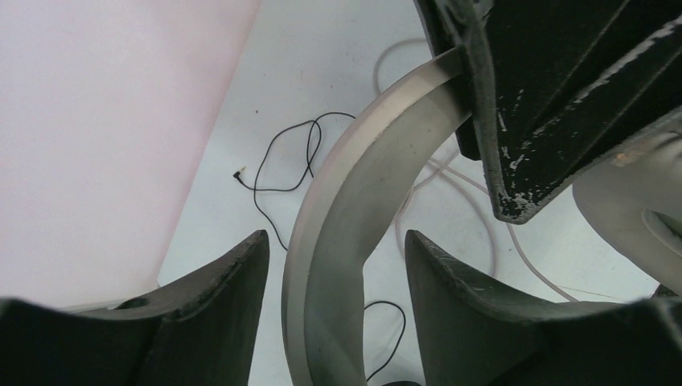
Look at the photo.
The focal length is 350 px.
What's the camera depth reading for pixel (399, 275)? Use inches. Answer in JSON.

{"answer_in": 17.7}

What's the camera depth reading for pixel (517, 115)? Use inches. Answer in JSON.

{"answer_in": 3.5}

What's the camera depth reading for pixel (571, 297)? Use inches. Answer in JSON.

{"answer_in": 13.6}

